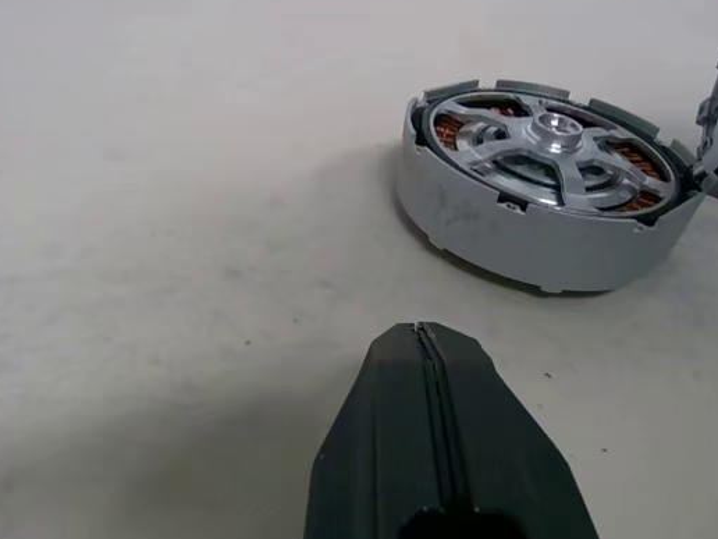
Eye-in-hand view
1. How far away from the viewer does the spot at pixel column 299, row 403 sit? (Unit: centimetres) Answer in a sentence.
The camera depth at the spot at pixel column 299, row 403 is 11.3 cm.
2. please estimate depth for the motor housing at pixel column 544, row 188
(Unit: centimetres) Answer in a sentence.
The motor housing at pixel column 544, row 188 has a depth from the camera of 14.9 cm.
3. What's the depth of the spot at pixel column 554, row 368 in this frame? (Unit: centimetres) Answer in a sentence.
The camera sees the spot at pixel column 554, row 368 at a depth of 13.1 cm.
